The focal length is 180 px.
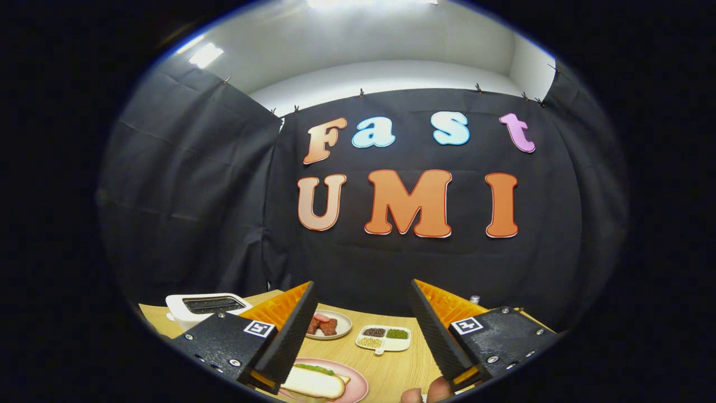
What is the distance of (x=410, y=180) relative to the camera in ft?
2.812

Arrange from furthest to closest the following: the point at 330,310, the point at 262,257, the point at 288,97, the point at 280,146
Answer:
the point at 288,97, the point at 280,146, the point at 262,257, the point at 330,310

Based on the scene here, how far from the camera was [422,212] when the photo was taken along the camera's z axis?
2.624ft

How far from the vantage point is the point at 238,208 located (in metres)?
1.043

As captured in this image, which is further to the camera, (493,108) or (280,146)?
(280,146)

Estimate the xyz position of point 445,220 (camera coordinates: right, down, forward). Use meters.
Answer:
(0.359, 0.056, 0.752)

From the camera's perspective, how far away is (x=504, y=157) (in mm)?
693

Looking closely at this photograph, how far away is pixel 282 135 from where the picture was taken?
1391 mm

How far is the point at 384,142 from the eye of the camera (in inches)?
38.89

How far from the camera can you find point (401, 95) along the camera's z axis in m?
1.045

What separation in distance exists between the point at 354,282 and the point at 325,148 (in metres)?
0.953

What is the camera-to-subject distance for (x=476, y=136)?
774 mm

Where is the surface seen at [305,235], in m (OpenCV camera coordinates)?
(-0.352, 0.180, 1.054)

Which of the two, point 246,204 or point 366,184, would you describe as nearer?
point 366,184

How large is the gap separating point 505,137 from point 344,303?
135.1 centimetres

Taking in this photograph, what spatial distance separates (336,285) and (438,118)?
4.053 feet

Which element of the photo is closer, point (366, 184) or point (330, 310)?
point (330, 310)

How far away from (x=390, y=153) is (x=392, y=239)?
52.3 centimetres

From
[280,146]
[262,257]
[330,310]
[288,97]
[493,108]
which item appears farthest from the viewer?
[288,97]

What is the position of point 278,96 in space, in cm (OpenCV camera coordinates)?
(-112.1, -170.2, 179.4)

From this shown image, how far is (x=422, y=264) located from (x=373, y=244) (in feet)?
0.838

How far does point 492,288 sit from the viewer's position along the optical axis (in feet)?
1.951

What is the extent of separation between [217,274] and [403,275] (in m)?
1.118
